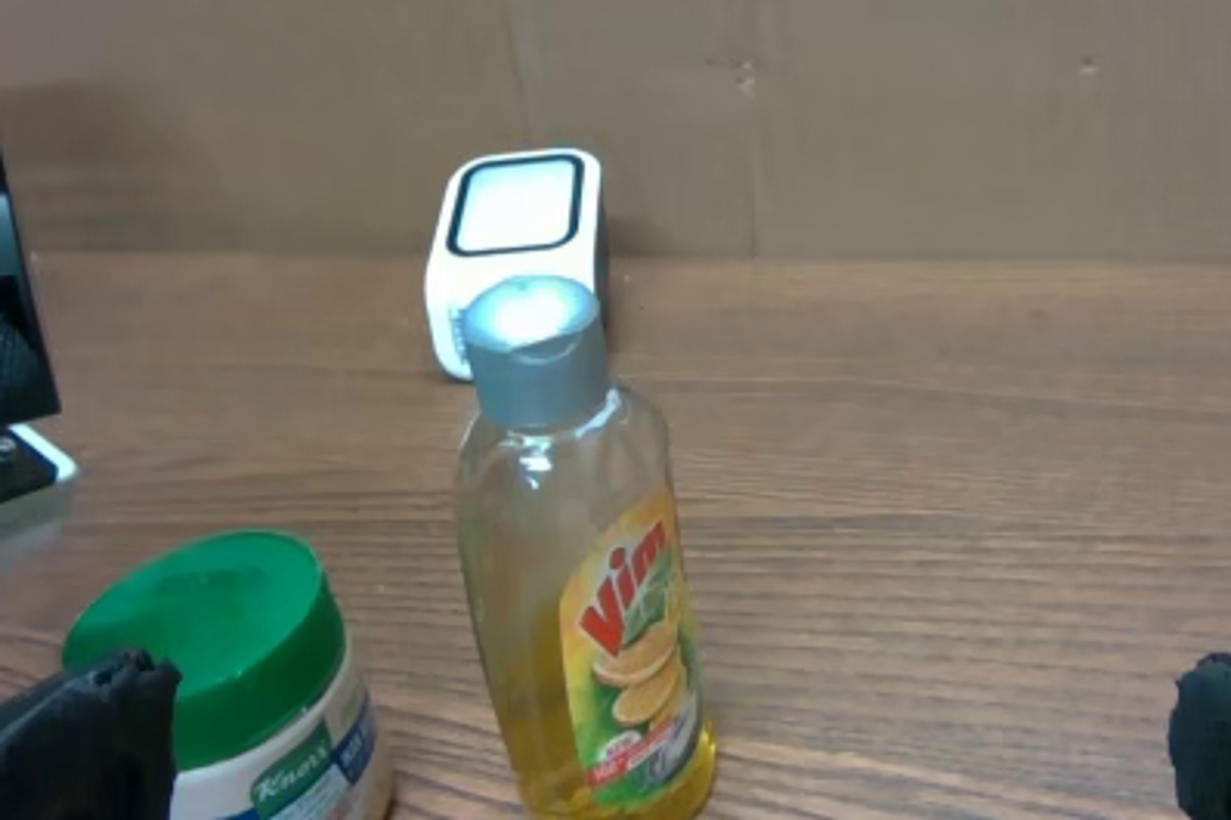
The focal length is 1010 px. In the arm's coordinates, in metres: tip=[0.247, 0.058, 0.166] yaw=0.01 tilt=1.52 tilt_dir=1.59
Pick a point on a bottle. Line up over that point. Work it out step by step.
Bottle: at (586, 620)
Spot straight below the gripper: below the image
Offset right in the image ≈ -0.035 m
Offset up in the image ≈ 0.106 m
Image right, in the arm's axes = (cos(yaw), sin(yaw)) = (cos(0.01), sin(0.01)) = (1.000, 0.010)
Image up, in the arm's axes = (-sin(yaw), cos(yaw)) = (-0.010, 1.000)
Move = offset right × image right + offset up × image up = -0.035 × (1.000, 0.010) + 0.106 × (-0.010, 1.000) = (-0.036, 0.106) m
Goal = tip + move = (0.247, 0.058) + (-0.036, 0.106) = (0.211, 0.164) m
Distance to move = √((-0.036)² + 0.106²) = 0.112 m
Lined up before the move (within 0.02 m)? 0.112 ≥ 0.02, so no
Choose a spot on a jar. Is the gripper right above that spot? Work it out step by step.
Jar: at (227, 611)
Spot straight below the gripper: below the image
Offset right in the image ≈ -0.130 m
Offset up in the image ≈ 0.122 m
Image right, in the arm's axes = (cos(yaw), sin(yaw)) = (cos(0.01), sin(0.01)) = (1.000, 0.010)
Image up, in the arm's axes = (-sin(yaw), cos(yaw)) = (-0.010, 1.000)
Move = offset right × image right + offset up × image up = -0.130 × (1.000, 0.010) + 0.122 × (-0.010, 1.000) = (-0.131, 0.121) m
Goal = tip + move = (0.247, 0.058) + (-0.131, 0.121) = (0.116, 0.179) m
Distance to move = √((-0.131)² + 0.121²) = 0.178 m
Lined up (within 0.02 m)? 0.178 ≥ 0.02, so no
